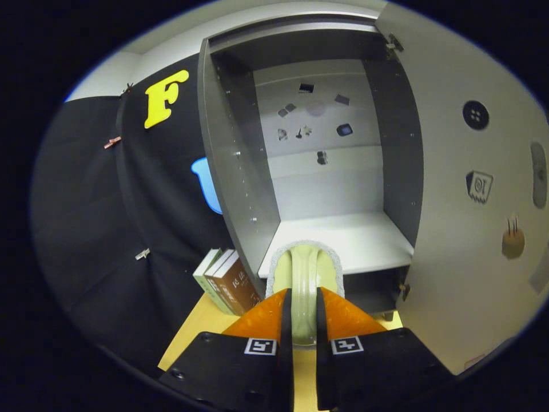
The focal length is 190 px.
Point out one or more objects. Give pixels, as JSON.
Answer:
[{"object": "wooden table", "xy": [191, 337]}, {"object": "cabinet door", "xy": [471, 229]}]

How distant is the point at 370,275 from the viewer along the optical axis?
0.484 metres

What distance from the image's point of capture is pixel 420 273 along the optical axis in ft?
0.820

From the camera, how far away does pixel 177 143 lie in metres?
0.753

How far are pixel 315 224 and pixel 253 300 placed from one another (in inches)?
14.71

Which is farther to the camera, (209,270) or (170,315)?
(170,315)

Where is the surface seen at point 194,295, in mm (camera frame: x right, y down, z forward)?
(-542, 641, 1004)

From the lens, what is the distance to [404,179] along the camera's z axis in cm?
36.5

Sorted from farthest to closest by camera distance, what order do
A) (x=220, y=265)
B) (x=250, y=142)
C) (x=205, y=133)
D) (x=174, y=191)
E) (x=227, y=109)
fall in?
(x=174, y=191) → (x=220, y=265) → (x=250, y=142) → (x=227, y=109) → (x=205, y=133)

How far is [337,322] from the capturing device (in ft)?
0.272

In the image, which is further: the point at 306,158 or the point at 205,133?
the point at 306,158

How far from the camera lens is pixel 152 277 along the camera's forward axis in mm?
933

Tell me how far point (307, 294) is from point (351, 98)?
1.961 feet

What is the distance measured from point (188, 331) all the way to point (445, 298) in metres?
0.828

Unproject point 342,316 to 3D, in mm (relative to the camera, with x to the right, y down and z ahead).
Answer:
(38, 77, 89)

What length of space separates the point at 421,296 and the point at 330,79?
27.31 inches

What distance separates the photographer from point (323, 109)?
48.9 cm

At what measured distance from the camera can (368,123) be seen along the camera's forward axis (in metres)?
0.469
